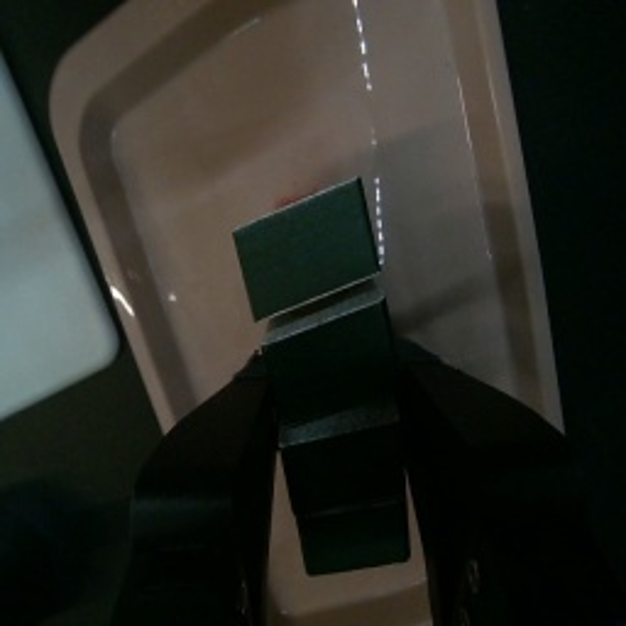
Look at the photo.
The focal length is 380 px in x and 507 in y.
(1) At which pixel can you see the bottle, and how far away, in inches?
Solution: can't see any bottle
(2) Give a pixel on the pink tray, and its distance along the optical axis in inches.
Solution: (182, 147), 6.4 inches
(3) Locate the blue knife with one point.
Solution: not found
